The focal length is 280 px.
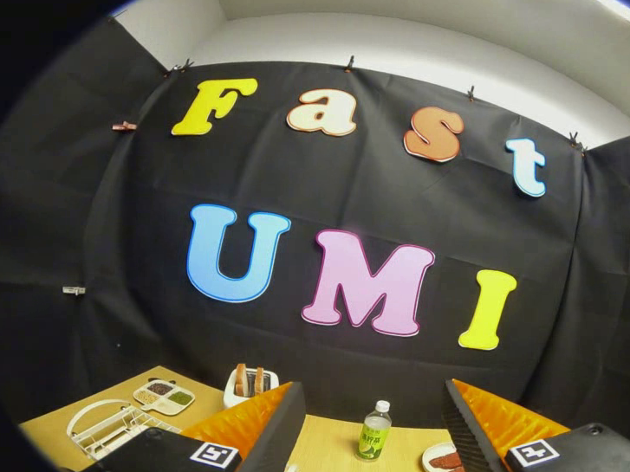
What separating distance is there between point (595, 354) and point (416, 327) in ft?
2.298

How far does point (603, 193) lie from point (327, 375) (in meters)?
1.347

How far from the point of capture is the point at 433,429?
59.3cm

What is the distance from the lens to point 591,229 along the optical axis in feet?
2.347

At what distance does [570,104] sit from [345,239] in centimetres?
152.5

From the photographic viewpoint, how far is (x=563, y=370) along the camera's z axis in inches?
23.84

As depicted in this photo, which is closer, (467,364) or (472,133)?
(467,364)

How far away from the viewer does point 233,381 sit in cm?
57.9

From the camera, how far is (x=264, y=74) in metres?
0.992

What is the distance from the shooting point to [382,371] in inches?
29.45

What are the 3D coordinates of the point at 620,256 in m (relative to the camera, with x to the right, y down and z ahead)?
(1.068, 0.034, 0.566)

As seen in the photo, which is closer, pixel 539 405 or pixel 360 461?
pixel 360 461

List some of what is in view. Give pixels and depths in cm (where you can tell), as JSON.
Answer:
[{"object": "small white holder", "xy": [248, 384], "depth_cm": 57.1}, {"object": "clear bottle", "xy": [374, 431]}, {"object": "white wire dish rack", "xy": [107, 429]}, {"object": "small white dish", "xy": [445, 462], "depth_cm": 40.1}, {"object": "white divided tray", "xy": [164, 397], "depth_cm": 59.3}]

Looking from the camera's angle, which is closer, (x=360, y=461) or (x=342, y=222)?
(x=360, y=461)

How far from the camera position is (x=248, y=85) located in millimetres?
990

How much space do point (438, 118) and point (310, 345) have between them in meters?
0.995

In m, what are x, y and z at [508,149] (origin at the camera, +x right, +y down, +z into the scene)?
(0.691, -0.408, 0.844)

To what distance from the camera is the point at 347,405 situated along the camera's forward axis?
0.737 metres
